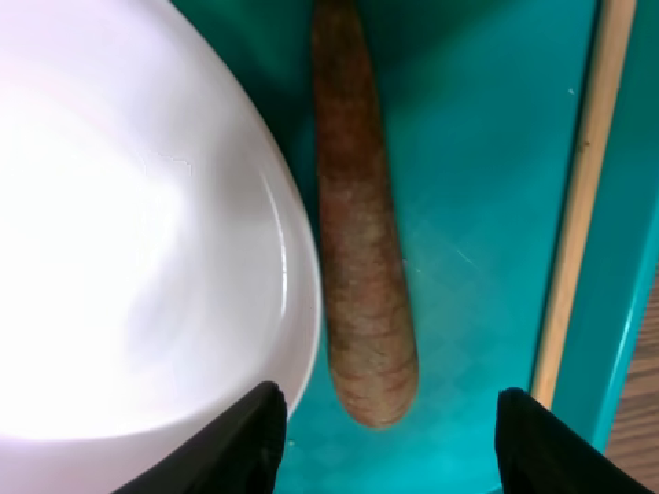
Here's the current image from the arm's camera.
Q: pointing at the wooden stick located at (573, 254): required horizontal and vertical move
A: Right by 0.055 metres, up by 0.012 metres.
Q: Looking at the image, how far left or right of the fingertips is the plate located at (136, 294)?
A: Left by 0.078 metres.
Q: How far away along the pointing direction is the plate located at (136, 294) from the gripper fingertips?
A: Approx. 0.045 metres.
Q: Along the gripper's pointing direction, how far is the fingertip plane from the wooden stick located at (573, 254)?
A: Approx. 0.048 metres.
